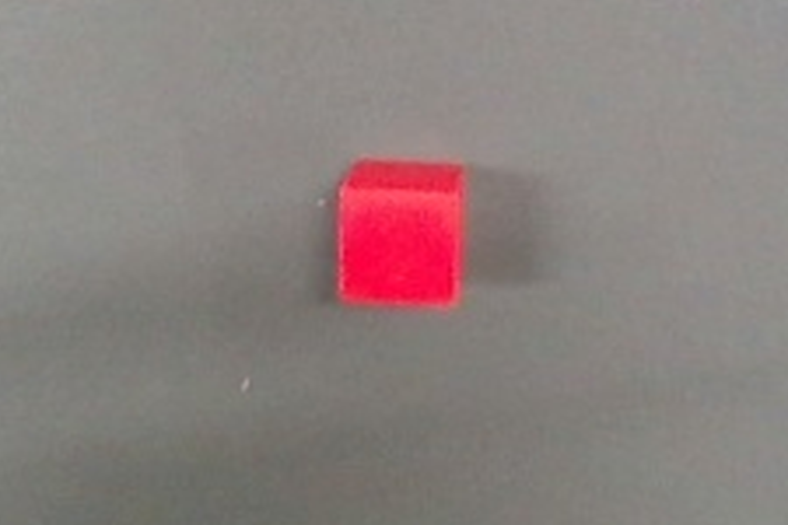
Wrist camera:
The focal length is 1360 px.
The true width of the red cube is 1.4 inches.
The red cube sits 15.5 inches from the camera.
